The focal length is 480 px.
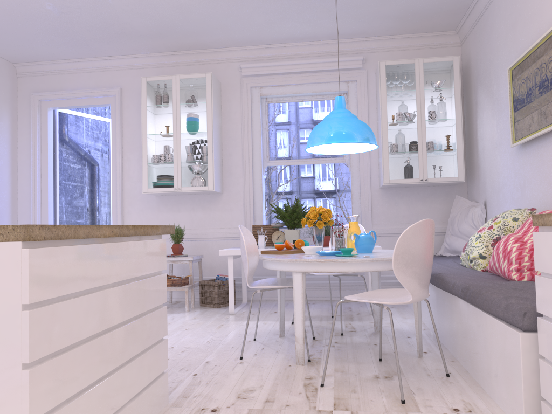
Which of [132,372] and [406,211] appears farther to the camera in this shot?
[406,211]

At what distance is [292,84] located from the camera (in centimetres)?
555

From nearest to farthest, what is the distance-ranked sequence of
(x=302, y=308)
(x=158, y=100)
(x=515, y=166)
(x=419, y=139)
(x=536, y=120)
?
(x=302, y=308) < (x=536, y=120) < (x=515, y=166) < (x=419, y=139) < (x=158, y=100)

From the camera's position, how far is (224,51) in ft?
18.4

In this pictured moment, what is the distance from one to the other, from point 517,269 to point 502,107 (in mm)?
2022

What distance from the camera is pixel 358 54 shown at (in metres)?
5.45

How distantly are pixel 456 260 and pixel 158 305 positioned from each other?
304 centimetres

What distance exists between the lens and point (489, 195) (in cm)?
451

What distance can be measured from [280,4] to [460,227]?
2.81 meters

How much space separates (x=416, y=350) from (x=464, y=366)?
43 centimetres

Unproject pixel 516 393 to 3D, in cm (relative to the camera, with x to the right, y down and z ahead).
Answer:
(96, 74, 190)

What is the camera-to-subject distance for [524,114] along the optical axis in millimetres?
3449

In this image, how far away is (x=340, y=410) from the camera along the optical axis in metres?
2.12

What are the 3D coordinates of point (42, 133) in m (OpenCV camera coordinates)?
(-2.91, -0.92, 5.96)

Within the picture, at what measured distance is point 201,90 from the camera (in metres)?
5.26

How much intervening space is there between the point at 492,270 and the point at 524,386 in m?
1.23

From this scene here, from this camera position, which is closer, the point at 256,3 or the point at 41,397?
the point at 41,397

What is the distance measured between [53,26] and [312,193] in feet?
16.9

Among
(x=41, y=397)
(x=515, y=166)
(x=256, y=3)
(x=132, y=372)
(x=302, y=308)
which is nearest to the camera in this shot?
(x=41, y=397)

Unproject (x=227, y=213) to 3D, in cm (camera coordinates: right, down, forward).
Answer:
(-57, 8, 557)

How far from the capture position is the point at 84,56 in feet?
18.8

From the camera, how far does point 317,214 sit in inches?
137

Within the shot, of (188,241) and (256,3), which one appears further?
(188,241)
